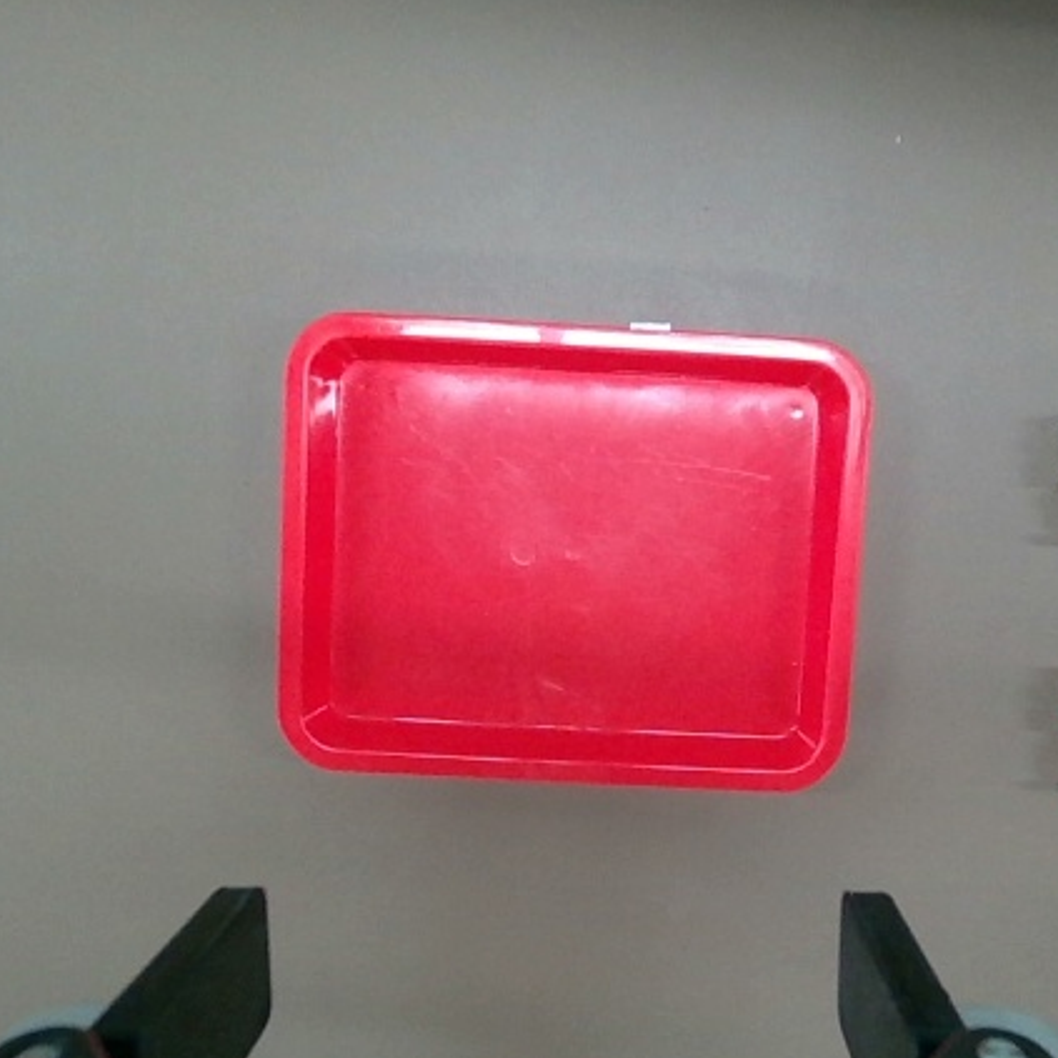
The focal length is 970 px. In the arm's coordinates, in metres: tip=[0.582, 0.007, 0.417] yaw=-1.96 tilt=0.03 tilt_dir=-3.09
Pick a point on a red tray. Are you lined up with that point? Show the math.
Red tray: at (574, 541)
Going straight down, the gripper lands at: (592, 566)
Error right in the image ~ -0.011 m
Error up in the image ~ 0.015 m
Image right, in the arm's axes = (cos(yaw), sin(yaw)) = (cos(-1.96), sin(-1.96)) = (-0.379, -0.925)
Image up, in the arm's axes = (-sin(yaw), cos(yaw)) = (0.925, -0.379)
Move = error right * image right + error up * image up = -0.011 * (-0.379, -0.925) + 0.015 * (0.925, -0.379) = (0.018, 0.004) m
Goal = tip + move = (0.582, 0.007) + (0.018, 0.004) = (0.600, 0.011) m
Distance to move = sqrt(0.018**2 + 0.004**2) = 0.018 m
Lined up (within 0.02 m)? 0.018 < 0.02, so yes
